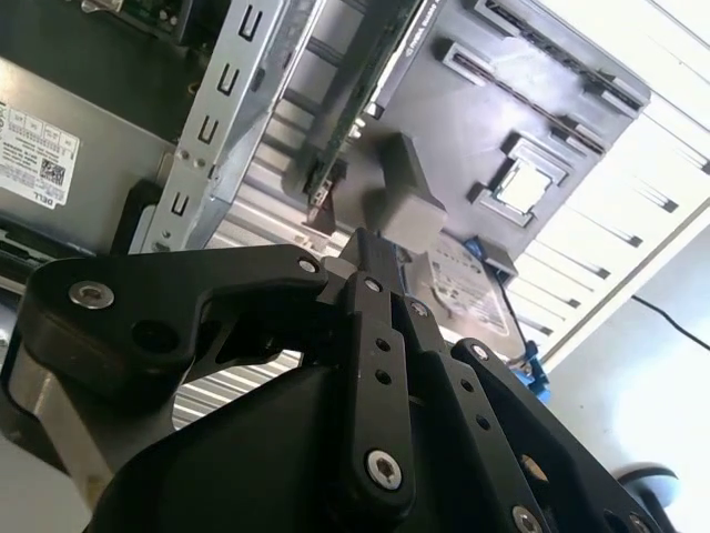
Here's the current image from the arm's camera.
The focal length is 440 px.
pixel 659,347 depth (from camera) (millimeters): 1126
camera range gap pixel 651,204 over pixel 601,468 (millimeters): 289
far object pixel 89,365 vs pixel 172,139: pixel 172,139
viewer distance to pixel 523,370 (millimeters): 273
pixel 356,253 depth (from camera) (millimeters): 143
